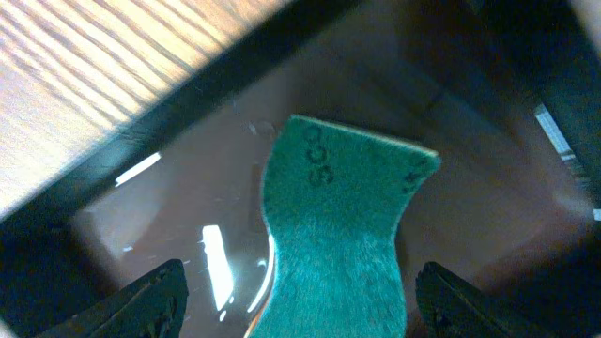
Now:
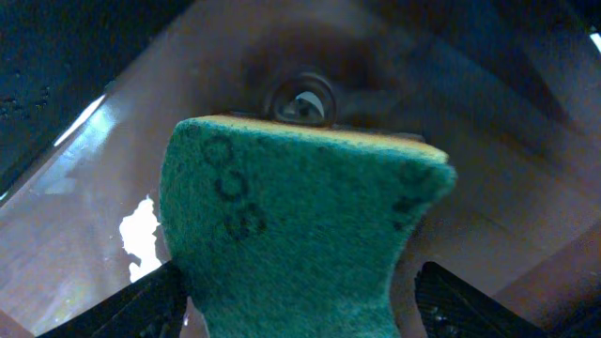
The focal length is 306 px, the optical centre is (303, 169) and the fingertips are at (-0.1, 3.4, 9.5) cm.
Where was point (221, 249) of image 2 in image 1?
[303, 191]
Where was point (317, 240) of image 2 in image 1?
[360, 192]
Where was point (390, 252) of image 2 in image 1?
[398, 206]
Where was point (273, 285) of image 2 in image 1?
[331, 216]
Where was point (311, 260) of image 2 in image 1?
[355, 203]
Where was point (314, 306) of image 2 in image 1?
[351, 234]
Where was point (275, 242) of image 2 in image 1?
[336, 189]
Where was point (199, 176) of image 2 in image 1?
[299, 147]
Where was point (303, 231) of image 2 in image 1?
[353, 185]
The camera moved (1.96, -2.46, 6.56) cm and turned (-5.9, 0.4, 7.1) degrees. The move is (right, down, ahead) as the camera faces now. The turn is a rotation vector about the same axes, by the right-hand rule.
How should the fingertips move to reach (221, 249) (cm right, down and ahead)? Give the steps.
Match in image 1: (303, 191)
Lens distortion: small
With the camera's turn undone = (303, 191) rotated by (5.9, -0.4, -7.1) degrees = (302, 159)
Parallax in y = 159 - 249 = -90 px
Pixels from centre = 159 - 169 = -10 px
Depth = (focal length * move down - pixels from centre * move ahead) / parallax = (306 * (-2.46) - (-10) * 6.56) / (-90) = (-752.76 - (-65.6)) / (-90) = -687.16 / (-90) = 7.6 cm
Right of the camera = (x - centre x) * depth / focal length = (221 - 303) * 7.6 / 306 = -2.0 cm
Down from the camera = (y - centre y) * depth / focal length = (249 - 169) * 7.6 / 306 = 2.0 cm
From the fingertips = (right, down, depth) - fingertips = (-2.0, 2.0, 7.6) - (-0.1, 3.4, 9.5) = (-1.9, -1.4, -1.9) cm
Would closing now pinch that exact spot? no
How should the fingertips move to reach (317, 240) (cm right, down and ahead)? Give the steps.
Match in image 1: (360, 192)
Lens distortion: small
With the camera's turn undone = (360, 192) rotated by (5.9, -0.4, -7.1) degrees = (358, 153)
Parallax in y = 153 - 240 = -87 px
Pixels from centre = 153 - 169 = -16 px
Depth = (focal length * move down - pixels from centre * move ahead) / parallax = (306 * (-2.46) - (-16) * 6.56) / (-87) = (-752.76 - (-104.96)) / (-87) = -647.8 / (-87) = 7.4 cm
Right of the camera = (x - centre x) * depth / focal length = (317 - 303) * 7.4 / 306 = 0.3 cm
Down from the camera = (y - centre y) * depth / focal length = (240 - 169) * 7.4 / 306 = 1.7 cm
From the fingertips = (right, down, depth) - fingertips = (0.3, 1.7, 7.4) - (-0.1, 3.4, 9.5) = (0.4, -1.7, -2.1) cm
Would closing now pinch that exact spot? no
